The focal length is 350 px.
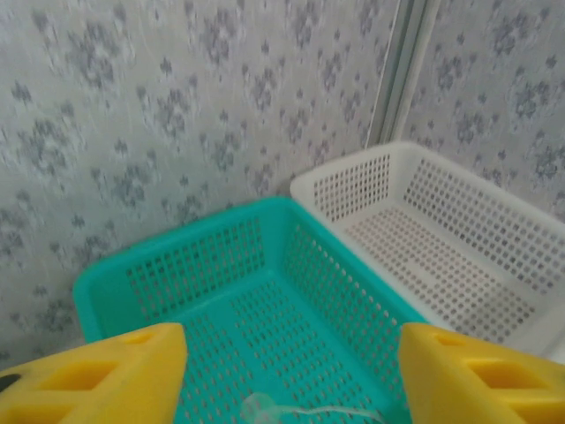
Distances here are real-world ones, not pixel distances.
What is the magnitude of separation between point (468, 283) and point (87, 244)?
485 mm

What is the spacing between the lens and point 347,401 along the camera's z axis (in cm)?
36.0

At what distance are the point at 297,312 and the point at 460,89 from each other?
1.293 ft

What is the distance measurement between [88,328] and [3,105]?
0.619 ft

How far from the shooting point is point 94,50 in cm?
27.4

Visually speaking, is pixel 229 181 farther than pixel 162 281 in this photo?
Yes

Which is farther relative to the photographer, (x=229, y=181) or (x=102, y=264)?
(x=229, y=181)

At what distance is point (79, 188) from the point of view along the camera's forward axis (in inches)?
12.74

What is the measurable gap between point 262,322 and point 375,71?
1.325 feet

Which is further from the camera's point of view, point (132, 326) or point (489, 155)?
point (489, 155)

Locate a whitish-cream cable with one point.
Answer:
[305,411]

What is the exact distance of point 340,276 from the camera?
39.0 centimetres

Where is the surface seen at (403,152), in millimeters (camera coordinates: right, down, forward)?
(194, -100, 577)

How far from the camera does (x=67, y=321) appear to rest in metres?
0.39

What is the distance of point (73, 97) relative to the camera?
28.1 centimetres

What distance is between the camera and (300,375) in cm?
37.9

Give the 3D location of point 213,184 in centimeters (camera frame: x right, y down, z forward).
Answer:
(-9.2, -3.5, 43.3)

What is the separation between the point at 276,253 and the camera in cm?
47.1
